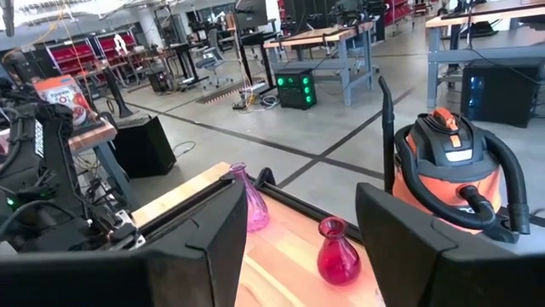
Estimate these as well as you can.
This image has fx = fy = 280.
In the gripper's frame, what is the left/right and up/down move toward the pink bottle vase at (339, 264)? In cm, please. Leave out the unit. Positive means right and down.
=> [9.3, 25.5]
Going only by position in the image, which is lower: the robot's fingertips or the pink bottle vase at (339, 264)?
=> the pink bottle vase at (339, 264)
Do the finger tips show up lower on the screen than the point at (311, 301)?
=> no
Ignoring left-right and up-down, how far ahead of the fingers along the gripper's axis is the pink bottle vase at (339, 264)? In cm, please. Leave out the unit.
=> 24.1
